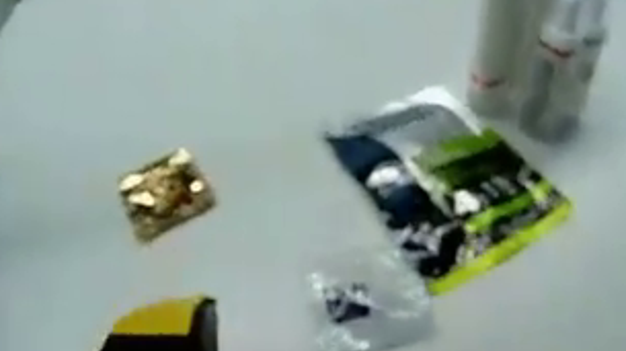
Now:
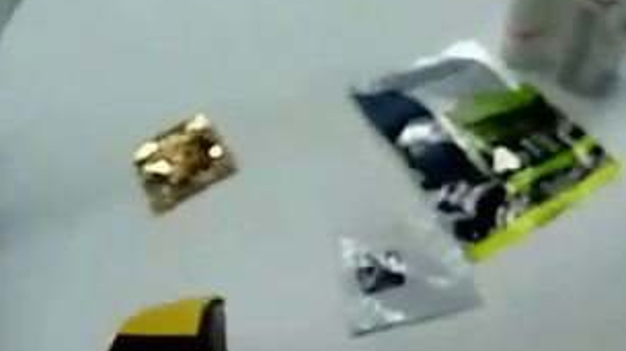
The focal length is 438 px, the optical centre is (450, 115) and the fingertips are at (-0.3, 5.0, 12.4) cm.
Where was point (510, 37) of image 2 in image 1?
[475, 84]
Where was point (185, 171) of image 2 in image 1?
[168, 203]
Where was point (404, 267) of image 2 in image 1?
[369, 300]
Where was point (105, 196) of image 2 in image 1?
[91, 223]
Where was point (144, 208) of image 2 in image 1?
[129, 236]
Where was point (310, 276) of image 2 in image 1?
[284, 304]
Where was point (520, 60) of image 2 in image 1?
[485, 106]
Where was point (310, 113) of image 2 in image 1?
[286, 153]
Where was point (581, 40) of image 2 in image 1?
[542, 88]
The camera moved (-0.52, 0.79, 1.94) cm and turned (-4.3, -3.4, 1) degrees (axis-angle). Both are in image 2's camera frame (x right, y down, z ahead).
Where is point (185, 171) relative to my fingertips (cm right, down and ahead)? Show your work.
Same point in image 1: (168, 203)
Lens distortion: too large to triangulate
Depth ≈ 23.9 cm
Right of the camera ≈ -16.8 cm
Down from the camera ≈ 3.5 cm
From the fingertips = (right, down, depth) − fingertips = (-16.8, 3.5, 23.9) − (-0.3, 5.0, 12.4) = (-16.5, -1.5, 11.5) cm
Between the fingers? no
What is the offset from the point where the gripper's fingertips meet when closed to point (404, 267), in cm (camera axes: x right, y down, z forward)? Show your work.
Same point in image 1: (369, 300)
Lens distortion: too large to triangulate
Depth ≈ 21.1 cm
Right of the camera ≈ -2.3 cm
Down from the camera ≈ 7.7 cm
From the fingertips = (right, down, depth) − fingertips = (-2.3, 7.7, 21.1) − (-0.3, 5.0, 12.4) = (-2.0, 2.7, 8.7) cm
Between the fingers? no
